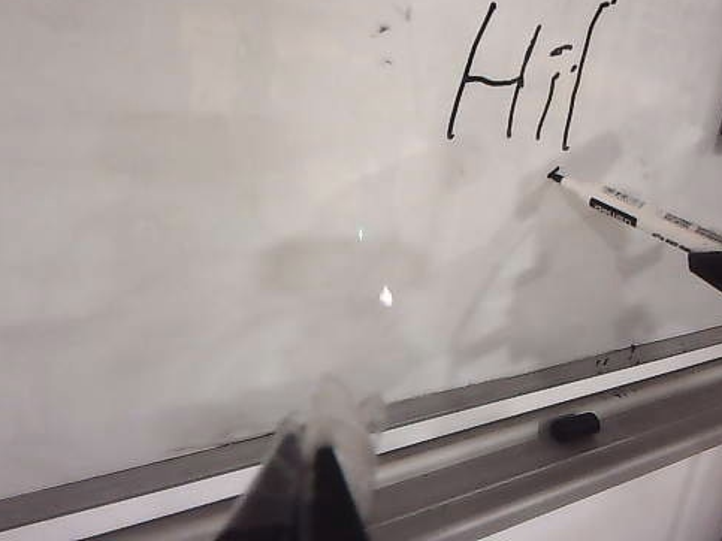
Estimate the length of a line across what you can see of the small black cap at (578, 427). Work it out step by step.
Actual span ~ 3.9 cm
Endpoints: (546, 431), (599, 425)
Apparent span = sqrt((599 - 546)**2 + (431 - 425)**2) = 53 px
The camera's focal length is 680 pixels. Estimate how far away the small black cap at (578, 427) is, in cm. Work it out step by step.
Depth = focal length * actual span / apparent span = 680 * 3.9 / 53 = 50.0 cm
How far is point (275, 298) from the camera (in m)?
0.349
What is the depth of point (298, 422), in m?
0.389
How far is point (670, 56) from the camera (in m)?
0.428
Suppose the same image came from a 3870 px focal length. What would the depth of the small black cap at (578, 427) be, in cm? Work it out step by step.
Depth = focal length * actual span / apparent span = 3870 * 3.9 / 53 = 284.8 cm
